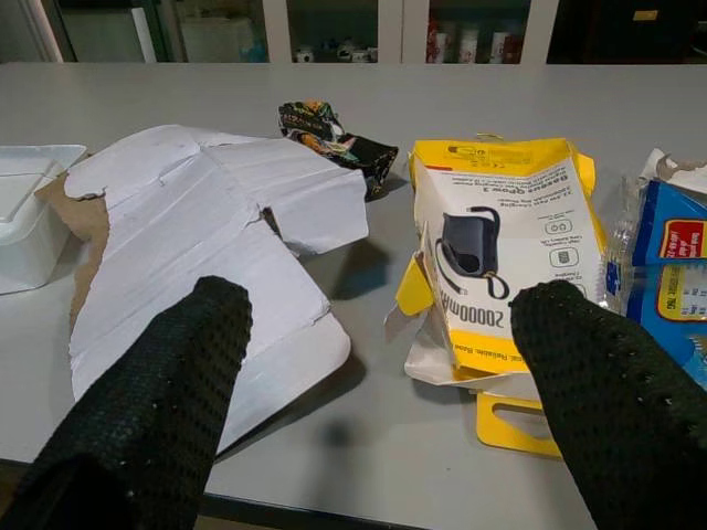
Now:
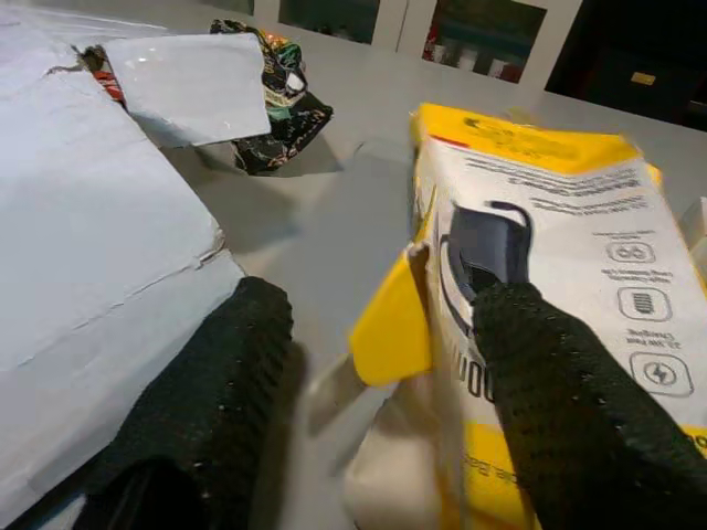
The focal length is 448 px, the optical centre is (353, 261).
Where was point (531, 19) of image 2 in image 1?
out of view
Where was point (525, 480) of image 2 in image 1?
on the gripper
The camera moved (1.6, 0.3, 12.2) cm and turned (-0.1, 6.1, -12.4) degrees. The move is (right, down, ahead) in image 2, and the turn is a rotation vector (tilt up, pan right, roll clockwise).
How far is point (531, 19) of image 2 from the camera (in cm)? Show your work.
In image 1: out of view, so can't triangulate
Depth ≈ 88.7 cm
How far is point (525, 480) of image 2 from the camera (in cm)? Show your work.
In image 1: it moves with the camera, so can't triangulate
Depth ≈ 7.5 cm
